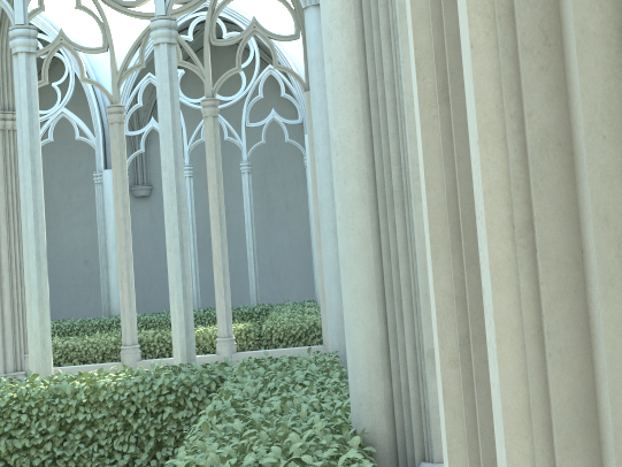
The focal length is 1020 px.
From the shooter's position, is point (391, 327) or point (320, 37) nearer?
point (391, 327)

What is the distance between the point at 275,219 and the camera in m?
26.6

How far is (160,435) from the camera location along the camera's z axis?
8.30 m

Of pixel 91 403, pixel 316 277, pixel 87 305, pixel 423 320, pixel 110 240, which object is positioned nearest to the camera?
pixel 423 320

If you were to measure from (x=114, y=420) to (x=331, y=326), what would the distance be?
2140mm

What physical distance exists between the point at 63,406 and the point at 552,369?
25.4ft

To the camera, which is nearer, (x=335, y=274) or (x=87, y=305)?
(x=335, y=274)

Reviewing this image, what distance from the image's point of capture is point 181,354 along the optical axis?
927 centimetres

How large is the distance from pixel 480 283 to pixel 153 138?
25.9m

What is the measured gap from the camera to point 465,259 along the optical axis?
4.21ft

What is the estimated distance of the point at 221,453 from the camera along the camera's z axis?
15.6 ft

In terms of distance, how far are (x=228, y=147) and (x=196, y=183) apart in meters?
1.25

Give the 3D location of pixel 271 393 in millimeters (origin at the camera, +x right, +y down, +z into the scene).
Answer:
(-250, 1034, 6674)

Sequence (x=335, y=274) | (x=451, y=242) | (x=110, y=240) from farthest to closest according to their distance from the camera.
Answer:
(x=110, y=240) → (x=335, y=274) → (x=451, y=242)

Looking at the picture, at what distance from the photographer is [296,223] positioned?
26637 mm

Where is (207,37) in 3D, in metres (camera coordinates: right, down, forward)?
(-1.43, -2.71, 14.07)

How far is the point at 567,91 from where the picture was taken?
34.4 inches

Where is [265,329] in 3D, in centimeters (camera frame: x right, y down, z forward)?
(-63, 132, 1424)

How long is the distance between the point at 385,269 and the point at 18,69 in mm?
5859

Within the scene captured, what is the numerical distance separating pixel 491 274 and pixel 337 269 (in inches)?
328

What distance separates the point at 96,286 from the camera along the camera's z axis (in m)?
26.6

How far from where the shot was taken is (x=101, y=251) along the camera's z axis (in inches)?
881

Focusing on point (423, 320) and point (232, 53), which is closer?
point (423, 320)
